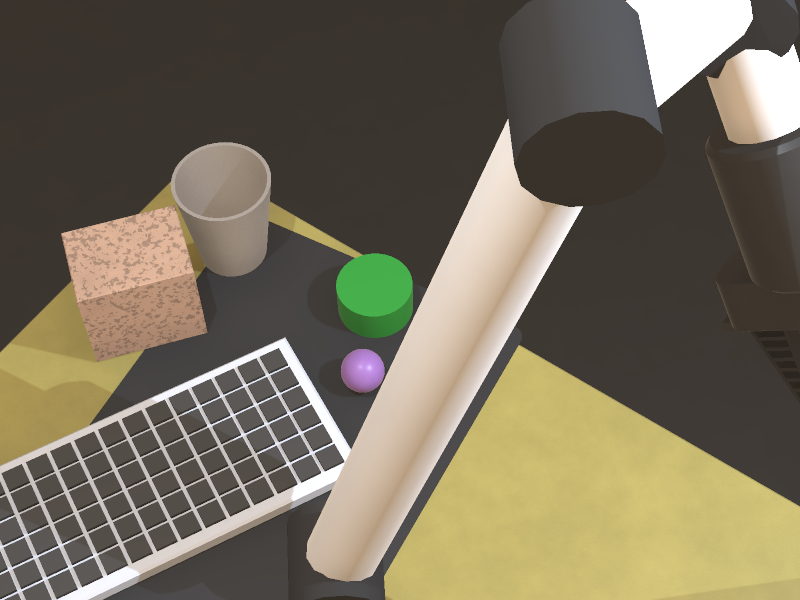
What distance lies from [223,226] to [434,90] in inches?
40.08

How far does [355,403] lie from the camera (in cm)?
120.2

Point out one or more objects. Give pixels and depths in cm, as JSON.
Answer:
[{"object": "keyboard", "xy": [166, 479], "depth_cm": 115.0}, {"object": "cap", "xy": [375, 295], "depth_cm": 122.0}]

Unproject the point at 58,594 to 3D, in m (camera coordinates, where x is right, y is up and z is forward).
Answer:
(-0.238, -0.205, 1.101)

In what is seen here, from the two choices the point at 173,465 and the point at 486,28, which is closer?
the point at 173,465

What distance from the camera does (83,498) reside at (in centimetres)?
114.2

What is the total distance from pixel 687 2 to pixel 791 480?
4.162 ft

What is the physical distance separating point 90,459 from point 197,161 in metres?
0.247

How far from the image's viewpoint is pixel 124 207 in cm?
207.0

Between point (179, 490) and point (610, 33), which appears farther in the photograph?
point (179, 490)

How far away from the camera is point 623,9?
0.592 meters

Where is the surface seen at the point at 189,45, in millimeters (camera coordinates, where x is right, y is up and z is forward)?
(-297, 359, 2229)

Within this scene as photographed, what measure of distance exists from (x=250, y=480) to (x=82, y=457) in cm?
12.6

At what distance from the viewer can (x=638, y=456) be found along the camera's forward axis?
117.2 centimetres

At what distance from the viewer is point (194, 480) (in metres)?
1.149

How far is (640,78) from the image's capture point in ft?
1.888

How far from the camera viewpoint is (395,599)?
3.649 ft

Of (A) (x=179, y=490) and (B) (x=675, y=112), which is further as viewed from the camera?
(B) (x=675, y=112)
